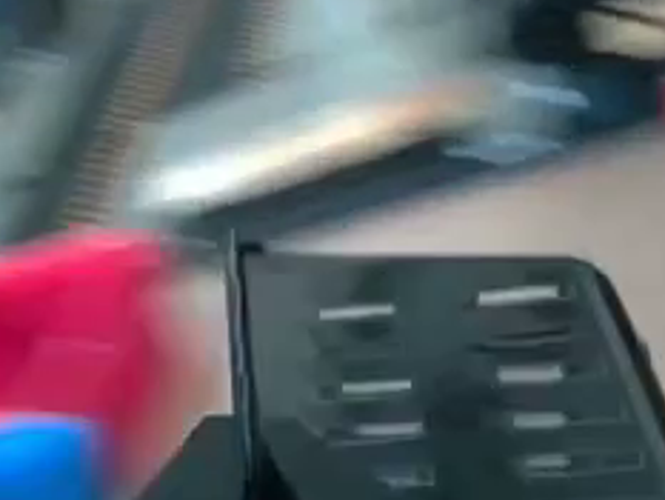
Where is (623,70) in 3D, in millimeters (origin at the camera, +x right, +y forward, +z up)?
(189, 666, 119)

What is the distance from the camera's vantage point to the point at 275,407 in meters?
0.119

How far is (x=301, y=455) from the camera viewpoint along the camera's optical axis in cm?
9.2

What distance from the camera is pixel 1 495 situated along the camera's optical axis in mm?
352

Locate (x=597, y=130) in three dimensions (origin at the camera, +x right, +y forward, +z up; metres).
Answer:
(0.177, 0.682, 0.081)

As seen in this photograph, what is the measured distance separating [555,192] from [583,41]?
0.100 m

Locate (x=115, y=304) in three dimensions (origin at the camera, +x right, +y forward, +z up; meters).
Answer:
(-0.100, 0.416, -0.025)

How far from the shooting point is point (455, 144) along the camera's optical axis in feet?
2.383

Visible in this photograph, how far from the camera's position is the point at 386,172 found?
742mm

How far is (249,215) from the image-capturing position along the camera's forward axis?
0.786 meters

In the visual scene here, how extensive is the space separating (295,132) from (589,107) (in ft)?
0.895

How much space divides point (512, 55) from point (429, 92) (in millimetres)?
140

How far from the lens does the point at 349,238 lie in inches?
28.51

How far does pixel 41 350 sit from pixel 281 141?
0.416 metres

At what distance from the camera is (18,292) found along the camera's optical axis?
456mm

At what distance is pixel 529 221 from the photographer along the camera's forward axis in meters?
0.652

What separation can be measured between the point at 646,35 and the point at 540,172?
109 mm
